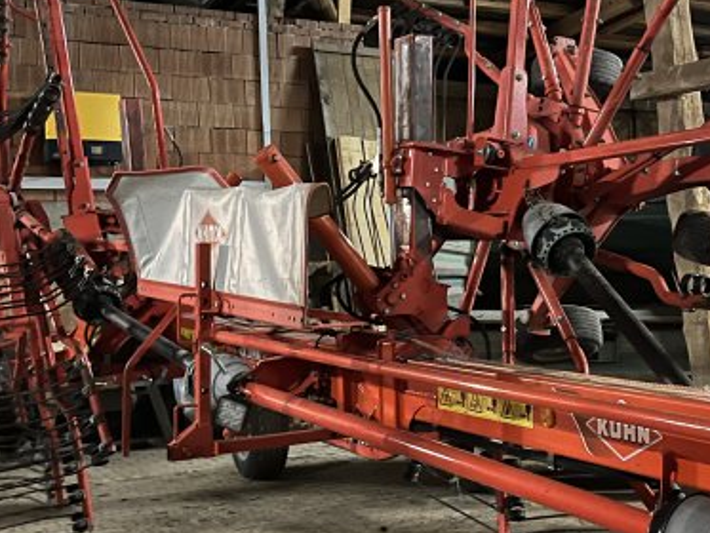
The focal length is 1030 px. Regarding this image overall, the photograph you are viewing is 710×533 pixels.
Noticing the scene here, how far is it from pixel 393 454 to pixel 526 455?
1629mm

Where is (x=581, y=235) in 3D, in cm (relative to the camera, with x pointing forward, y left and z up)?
(321, -72, 10)

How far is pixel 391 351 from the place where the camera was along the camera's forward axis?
3162mm

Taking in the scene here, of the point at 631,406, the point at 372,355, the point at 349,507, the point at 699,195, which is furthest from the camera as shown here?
the point at 349,507

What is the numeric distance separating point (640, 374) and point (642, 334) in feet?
11.7

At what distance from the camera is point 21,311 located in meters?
5.26

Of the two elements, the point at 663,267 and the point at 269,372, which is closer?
the point at 269,372

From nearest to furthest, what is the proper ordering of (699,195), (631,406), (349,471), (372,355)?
(631,406) → (372,355) → (699,195) → (349,471)

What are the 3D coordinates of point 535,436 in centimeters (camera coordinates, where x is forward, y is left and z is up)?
(235, -42, -40)

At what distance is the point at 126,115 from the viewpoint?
5.74m

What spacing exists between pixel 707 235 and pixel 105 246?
284 cm

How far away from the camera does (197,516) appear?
498 cm

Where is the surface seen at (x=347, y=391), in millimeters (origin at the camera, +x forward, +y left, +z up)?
(3329, 19, -402)

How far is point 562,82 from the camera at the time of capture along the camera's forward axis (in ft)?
16.2

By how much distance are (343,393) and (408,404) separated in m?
0.49

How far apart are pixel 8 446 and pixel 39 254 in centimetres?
118

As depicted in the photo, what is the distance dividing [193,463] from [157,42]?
332cm

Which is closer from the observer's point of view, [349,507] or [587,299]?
[349,507]

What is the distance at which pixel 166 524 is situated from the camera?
486 cm

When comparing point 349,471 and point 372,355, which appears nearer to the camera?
point 372,355

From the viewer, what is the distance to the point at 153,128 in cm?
676

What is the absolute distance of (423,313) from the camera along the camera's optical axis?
12.4 feet

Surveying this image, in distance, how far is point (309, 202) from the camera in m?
3.27
